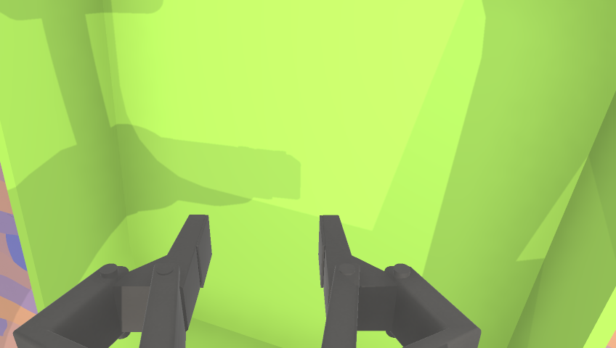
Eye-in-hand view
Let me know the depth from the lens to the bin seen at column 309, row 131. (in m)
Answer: Roughly 0.214 meters.
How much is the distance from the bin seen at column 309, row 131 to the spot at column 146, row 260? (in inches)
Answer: Straight line: 5.7 inches.
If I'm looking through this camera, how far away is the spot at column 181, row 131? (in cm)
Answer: About 23.7 centimeters from the camera.
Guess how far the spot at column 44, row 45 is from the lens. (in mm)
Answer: Roughly 193 millimeters from the viewpoint.
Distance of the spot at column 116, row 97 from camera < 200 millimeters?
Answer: No
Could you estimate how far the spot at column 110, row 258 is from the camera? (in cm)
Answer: Its depth is about 27.0 centimeters.
